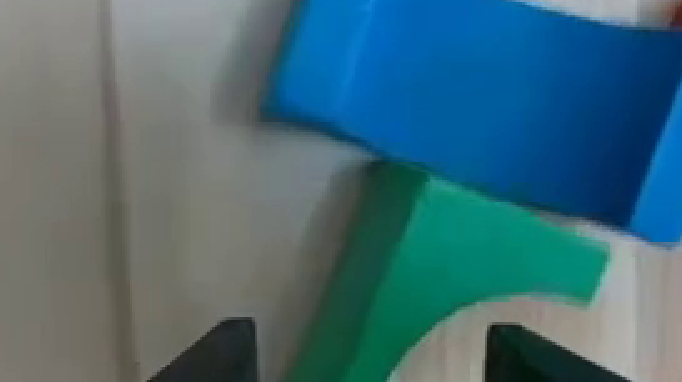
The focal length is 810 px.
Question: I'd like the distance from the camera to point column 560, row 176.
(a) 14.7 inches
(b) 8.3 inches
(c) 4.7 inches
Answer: (c) 4.7 inches

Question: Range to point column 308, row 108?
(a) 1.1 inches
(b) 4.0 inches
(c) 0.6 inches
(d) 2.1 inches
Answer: (b) 4.0 inches

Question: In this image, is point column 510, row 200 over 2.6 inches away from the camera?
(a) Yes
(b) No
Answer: (a) Yes

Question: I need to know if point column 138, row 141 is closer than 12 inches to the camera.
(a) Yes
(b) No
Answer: (a) Yes

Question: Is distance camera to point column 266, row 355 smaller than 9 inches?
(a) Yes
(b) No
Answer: (a) Yes

